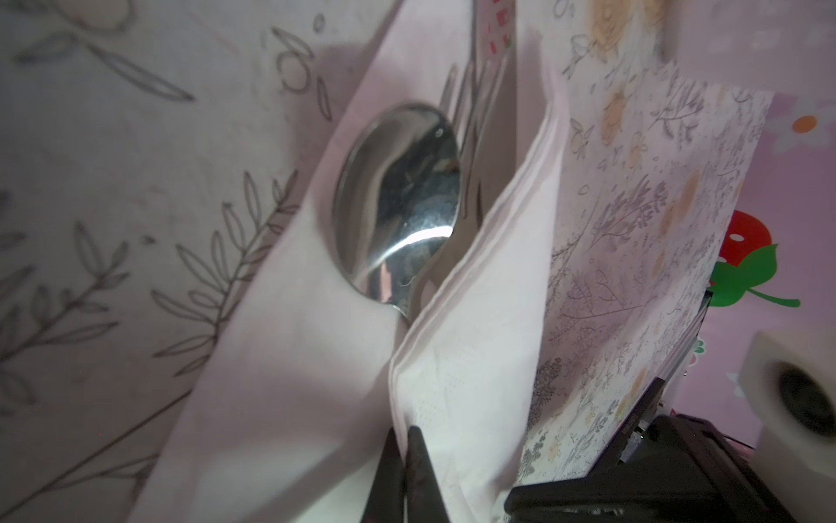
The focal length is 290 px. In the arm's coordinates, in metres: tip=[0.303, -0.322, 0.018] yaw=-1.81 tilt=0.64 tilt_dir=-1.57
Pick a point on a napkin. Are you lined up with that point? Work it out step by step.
Napkin: at (318, 373)
Going straight down, the gripper lands at: (391, 429)
Offset right in the picture: about -0.024 m
Offset up in the picture: about 0.034 m
Picture right, in the arm's axes = (cos(yaw), sin(yaw)) = (cos(-1.81), sin(-1.81)) = (-0.237, -0.972)
Picture up, in the arm's axes = (-sin(yaw), cos(yaw)) = (0.972, -0.237)
Move = offset right * picture right + offset up * picture up = -0.024 * (-0.237, -0.972) + 0.034 * (0.972, -0.237) = (0.039, 0.015) m
New position = tip + move = (0.303, -0.322) + (0.039, 0.015) = (0.342, -0.307) m
Distance to move = sqrt(0.039^2 + 0.015^2) = 0.042 m
Lined up (within 0.02 m)? 0.042 >= 0.02, so no
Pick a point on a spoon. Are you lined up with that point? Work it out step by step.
Spoon: at (393, 233)
Going straight down, the gripper lands at: (391, 429)
Offset right in the picture: about -0.005 m
Offset up in the picture: about 0.065 m
Picture right, in the arm's axes = (cos(yaw), sin(yaw)) = (cos(-1.81), sin(-1.81)) = (-0.237, -0.972)
Picture up, in the arm's axes = (-sin(yaw), cos(yaw)) = (0.972, -0.237)
Move = offset right * picture right + offset up * picture up = -0.005 * (-0.237, -0.972) + 0.065 * (0.972, -0.237) = (0.064, -0.011) m
New position = tip + move = (0.303, -0.322) + (0.064, -0.011) = (0.367, -0.333) m
Distance to move = sqrt(0.064^2 + (-0.011)^2) = 0.065 m
Lined up (within 0.02 m)? 0.065 >= 0.02, so no
